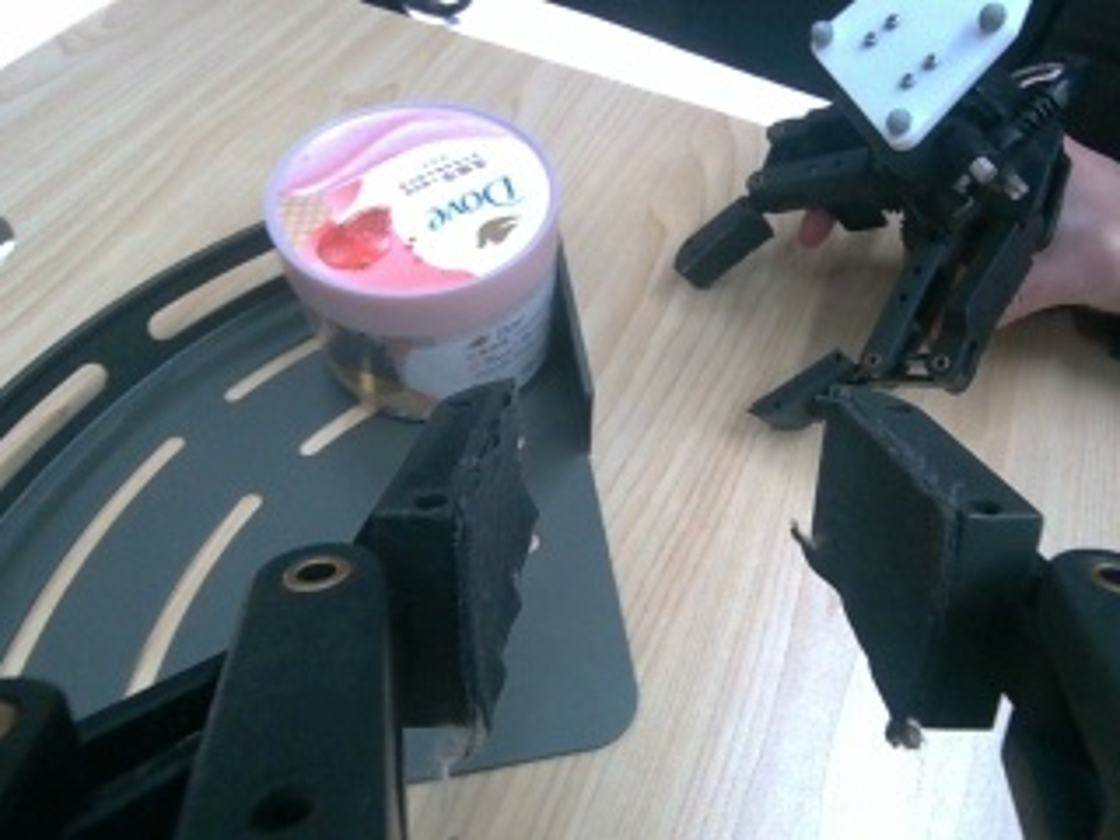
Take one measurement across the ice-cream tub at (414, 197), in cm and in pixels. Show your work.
True size: about 8.7 cm
Opposite edges: (298, 295), (557, 209)
Size in the image = sqrt((557 - 298)^2 + (295 - 209)^2) = 273 px
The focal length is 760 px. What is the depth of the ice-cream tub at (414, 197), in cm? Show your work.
Distance = focal length * true size / size in the image = 760 * 8.7 / 273 = 24.2 cm
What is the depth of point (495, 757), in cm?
22.3
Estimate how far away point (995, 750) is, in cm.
23.3
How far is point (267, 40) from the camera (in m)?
0.419
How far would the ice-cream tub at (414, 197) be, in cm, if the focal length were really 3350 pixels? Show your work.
Distance = focal length * true size / size in the image = 3350 * 8.7 / 273 = 106.8 cm
